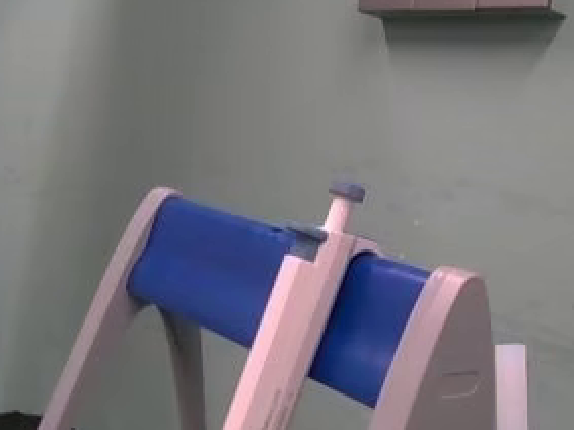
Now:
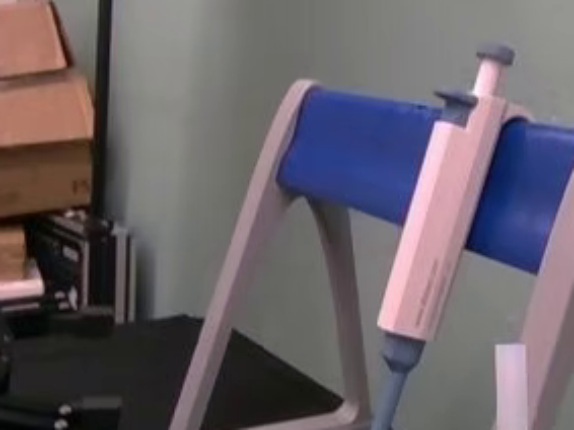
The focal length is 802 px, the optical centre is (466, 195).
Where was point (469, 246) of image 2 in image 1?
[312, 375]
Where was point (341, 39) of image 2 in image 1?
[210, 127]
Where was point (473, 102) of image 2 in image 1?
[323, 238]
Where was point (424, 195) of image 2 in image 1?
[270, 327]
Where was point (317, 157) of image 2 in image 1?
[169, 269]
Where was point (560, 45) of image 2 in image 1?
[424, 153]
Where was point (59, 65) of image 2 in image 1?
out of view
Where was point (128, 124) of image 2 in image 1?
out of view
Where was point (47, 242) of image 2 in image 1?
out of view
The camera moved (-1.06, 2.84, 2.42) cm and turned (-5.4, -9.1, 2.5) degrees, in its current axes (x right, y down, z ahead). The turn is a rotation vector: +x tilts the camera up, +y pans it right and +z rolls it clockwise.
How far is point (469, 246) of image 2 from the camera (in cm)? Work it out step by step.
Same point in image 1: (312, 375)
Lens distortion: small
With the camera's turn undone = (312, 375) rotated by (5.4, 9.1, -2.5) degrees = (449, 298)
Parallax in y = 298 − 246 = 52 px
Pixels from centre = 298 − 195 = 103 px
Depth = (focal length × move down − pixels from centre × move ahead) / parallax = (802 × 2.84 − 103 × 2.42) / 52 = (2277.68 − 249.26) / 52 = 2028.42 / 52 = 39.0 cm
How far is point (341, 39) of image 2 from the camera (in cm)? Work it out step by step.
Same point in image 1: (210, 127)
Lens distortion: small
With the camera's turn undone = (210, 127) rotated by (5.4, 9.1, -2.5) degrees = (338, 62)
Parallax in y = 62 − 39 = 23 px
Pixels from centre = 62 − 195 = -133 px
Depth = (focal length × move down − pixels from centre × move ahead) / parallax = (802 × 2.84 − (-133) × 2.42) / 23 = (2277.68 − (-321.86)) / 23 = 2599.54 / 23 = 113.0 cm
